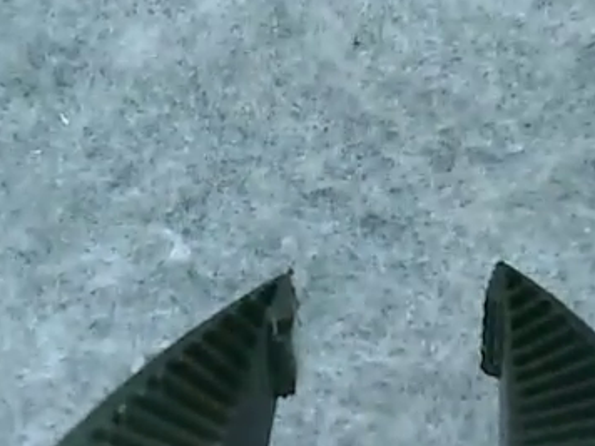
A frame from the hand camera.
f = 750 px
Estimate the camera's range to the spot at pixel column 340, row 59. 14.4 cm.
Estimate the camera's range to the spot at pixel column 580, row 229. 13.7 cm.
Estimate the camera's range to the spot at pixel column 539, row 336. 10.7 cm.
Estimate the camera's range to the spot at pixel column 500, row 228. 14.0 cm.
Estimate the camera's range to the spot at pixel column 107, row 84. 15.5 cm.
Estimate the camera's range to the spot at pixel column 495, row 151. 13.9 cm.
